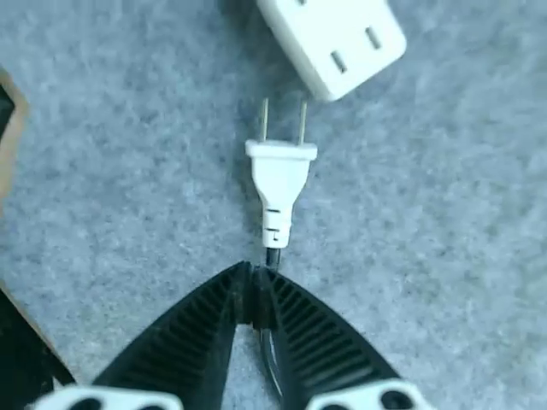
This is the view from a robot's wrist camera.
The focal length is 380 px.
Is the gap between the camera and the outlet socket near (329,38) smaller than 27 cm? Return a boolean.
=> True
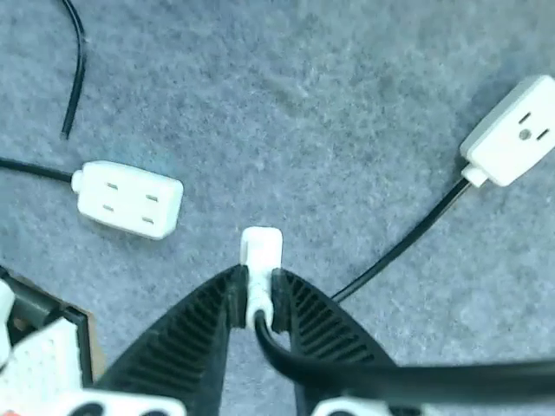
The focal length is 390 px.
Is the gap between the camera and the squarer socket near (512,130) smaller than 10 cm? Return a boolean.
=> False
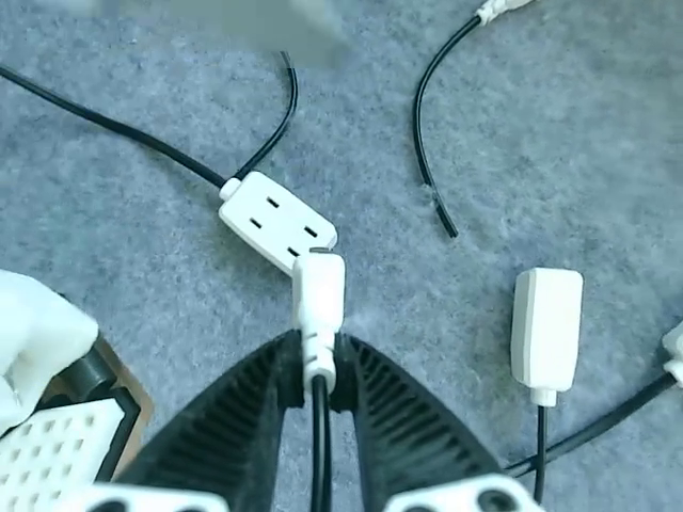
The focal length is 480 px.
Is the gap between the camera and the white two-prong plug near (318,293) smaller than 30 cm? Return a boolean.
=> True
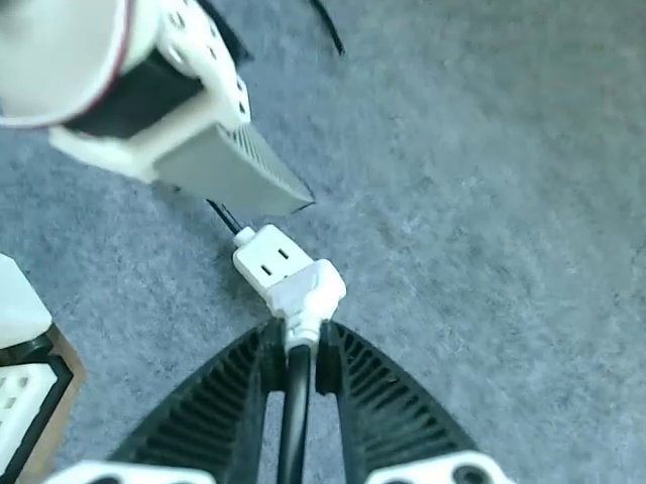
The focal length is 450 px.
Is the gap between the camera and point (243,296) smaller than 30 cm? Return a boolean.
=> True
